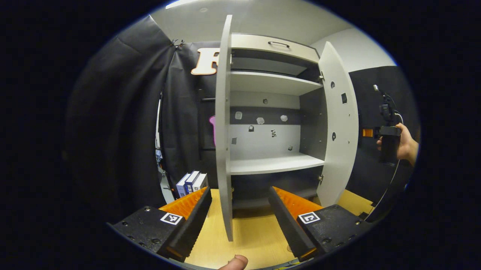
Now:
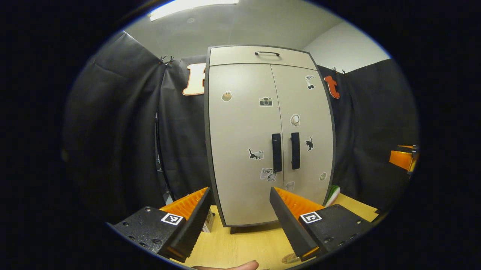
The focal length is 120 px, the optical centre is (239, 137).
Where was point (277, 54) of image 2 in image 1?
[287, 45]
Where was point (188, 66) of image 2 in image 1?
[199, 50]
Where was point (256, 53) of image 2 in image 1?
[269, 42]
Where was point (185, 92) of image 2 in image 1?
[193, 72]
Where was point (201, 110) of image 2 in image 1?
[208, 90]
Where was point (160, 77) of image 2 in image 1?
[169, 57]
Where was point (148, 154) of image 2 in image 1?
[149, 130]
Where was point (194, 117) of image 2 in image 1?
[199, 97]
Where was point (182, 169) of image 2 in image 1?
[180, 147]
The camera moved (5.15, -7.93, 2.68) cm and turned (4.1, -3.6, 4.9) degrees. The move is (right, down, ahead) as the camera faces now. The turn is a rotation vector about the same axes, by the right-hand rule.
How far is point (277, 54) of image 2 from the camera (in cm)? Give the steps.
Same point in image 1: (287, 45)
Lens distortion: too large to triangulate
Depth ≈ 37.3 cm
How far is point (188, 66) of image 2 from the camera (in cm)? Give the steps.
Same point in image 1: (199, 50)
Lens distortion: too large to triangulate
Depth ≈ 68.8 cm
